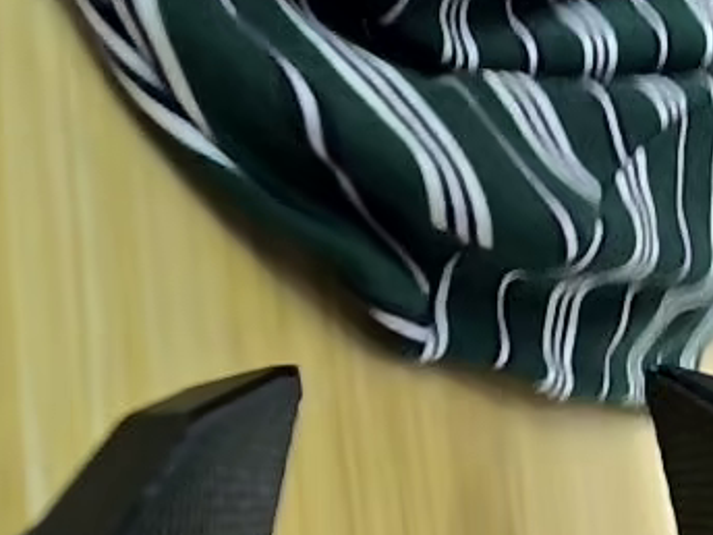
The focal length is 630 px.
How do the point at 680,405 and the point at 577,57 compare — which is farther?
the point at 577,57

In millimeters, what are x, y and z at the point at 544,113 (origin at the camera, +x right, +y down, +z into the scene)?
(44, -36, 148)

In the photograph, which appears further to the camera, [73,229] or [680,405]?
[73,229]

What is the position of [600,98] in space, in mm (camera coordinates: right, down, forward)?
(60, -42, 157)

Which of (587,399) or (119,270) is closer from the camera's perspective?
(119,270)

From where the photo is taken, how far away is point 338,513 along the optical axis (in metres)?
0.131

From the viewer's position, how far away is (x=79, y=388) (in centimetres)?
10.9

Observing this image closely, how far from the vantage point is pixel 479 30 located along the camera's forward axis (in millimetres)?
138

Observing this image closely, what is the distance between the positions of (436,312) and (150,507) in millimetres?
95

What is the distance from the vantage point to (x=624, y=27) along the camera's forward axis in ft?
0.534

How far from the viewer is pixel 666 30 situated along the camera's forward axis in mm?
176

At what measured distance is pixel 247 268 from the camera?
12.9cm

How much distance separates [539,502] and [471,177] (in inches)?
3.69

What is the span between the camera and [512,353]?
0.159m

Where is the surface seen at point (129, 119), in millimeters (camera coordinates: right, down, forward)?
(-41, -26, 122)

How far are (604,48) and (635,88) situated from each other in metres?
0.016

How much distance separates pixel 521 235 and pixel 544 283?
0.023 metres

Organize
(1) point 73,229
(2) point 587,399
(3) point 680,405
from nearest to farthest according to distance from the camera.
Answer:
(3) point 680,405, (1) point 73,229, (2) point 587,399

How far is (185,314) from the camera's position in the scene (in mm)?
121

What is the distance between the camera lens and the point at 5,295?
10.7 centimetres

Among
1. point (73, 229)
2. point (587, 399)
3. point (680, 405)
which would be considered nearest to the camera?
point (680, 405)

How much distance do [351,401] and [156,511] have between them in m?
0.080

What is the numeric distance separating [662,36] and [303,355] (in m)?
0.132
